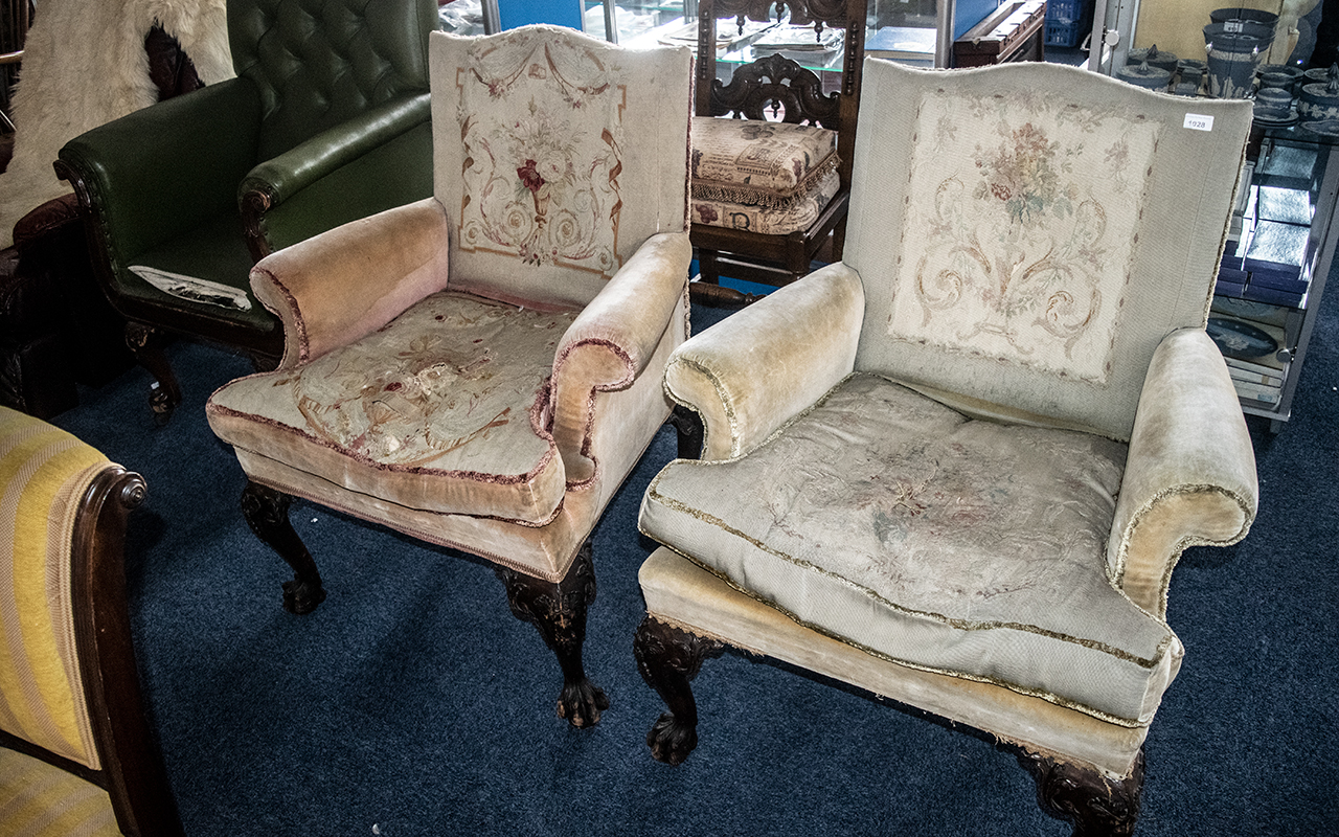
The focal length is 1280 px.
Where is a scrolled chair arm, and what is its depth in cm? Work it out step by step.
Location: (1180, 470)
Opposite edges: (1151, 612), (1206, 336)
Span in pixels = sqrt((1206 - 1151)**2 + (612 - 336)**2) = 281 px
Physical span ~ 32.6 cm
Distance = focal length * physical span / span in pixels = 1280 * 32.6 / 281 = 148.5 cm
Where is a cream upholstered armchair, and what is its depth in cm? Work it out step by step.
Location: (486, 326)
Opposite edges: (304, 611), (604, 43)
Span in pixels = sqrt((604 - 304)**2 + (611 - 43)**2) = 642 px
Physical span ~ 100.0 cm
Distance = focal length * physical span / span in pixels = 1280 * 100.0 / 642 = 199.4 cm
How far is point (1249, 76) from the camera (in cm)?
226.2
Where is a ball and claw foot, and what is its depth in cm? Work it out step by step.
Location: (561, 630)
Opposite edges: (548, 582), (589, 726)
Span in pixels = sqrt((589 - 548)**2 + (726 - 582)**2) = 150 px
Physical span ~ 21.6 cm
Distance = focal length * physical span / span in pixels = 1280 * 21.6 / 150 = 184.3 cm
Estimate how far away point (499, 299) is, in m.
2.196
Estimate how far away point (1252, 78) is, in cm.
226.9
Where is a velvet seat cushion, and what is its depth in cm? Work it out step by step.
Location: (931, 543)
Opposite edges: (674, 462), (1180, 647)
Span in pixels = sqrt((1180 - 674)**2 + (647 - 462)**2) = 539 px
Physical span ~ 67.5 cm
Distance = focal length * physical span / span in pixels = 1280 * 67.5 / 539 = 160.3 cm
